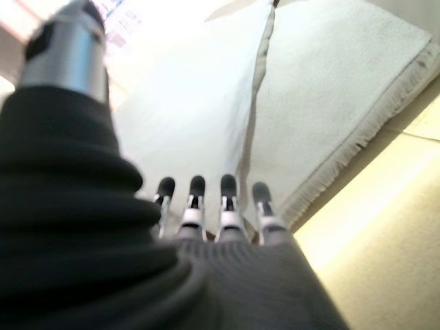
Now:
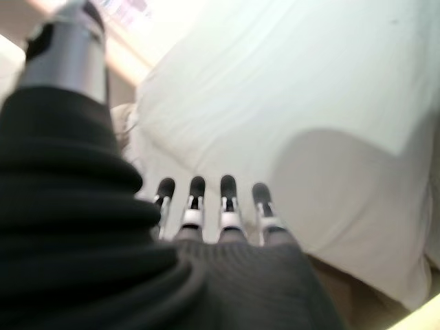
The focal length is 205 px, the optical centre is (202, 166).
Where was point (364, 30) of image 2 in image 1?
[216, 100]
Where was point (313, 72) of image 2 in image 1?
[192, 121]
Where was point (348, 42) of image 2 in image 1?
[208, 106]
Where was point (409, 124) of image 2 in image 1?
[224, 151]
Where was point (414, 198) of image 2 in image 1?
hidden
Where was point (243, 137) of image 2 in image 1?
[156, 157]
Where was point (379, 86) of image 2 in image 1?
[214, 131]
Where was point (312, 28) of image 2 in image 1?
[198, 94]
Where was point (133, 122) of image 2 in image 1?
hidden
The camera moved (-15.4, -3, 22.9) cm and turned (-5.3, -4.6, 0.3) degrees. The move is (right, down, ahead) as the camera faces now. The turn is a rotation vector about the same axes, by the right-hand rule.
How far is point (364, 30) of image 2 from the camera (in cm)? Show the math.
Match in image 1: (216, 100)
Lens distortion: small
Corrected for the turn = (216, 100) rotated by (5.3, 4.6, -0.3) degrees = (233, 78)
Disparity in x = 233 - 364 = -131 px
Pixels from centre = 233 - 202 = 31 px
Depth = (focal length * move right - pixels from centre * move ahead) / disparity = (205 * (-15.4) - 31 * 22.9) / (-131) = (-3157 - 709.9) / (-131) = -3866.9 / (-131) = 29.5 cm
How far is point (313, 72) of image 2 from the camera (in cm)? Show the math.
Match in image 1: (192, 121)
Lens distortion: small
Corrected for the turn = (192, 121) rotated by (5.3, 4.6, -0.3) degrees = (208, 101)
Disparity in x = 208 - 313 = -105 px
Pixels from centre = 208 - 202 = 6 px
Depth = (focal length * move right - pixels from centre * move ahead) / disparity = (205 * (-15.4) - 6 * 22.9) / (-105) = (-3157 - 137.4) / (-105) = -3294.4 / (-105) = 31.4 cm
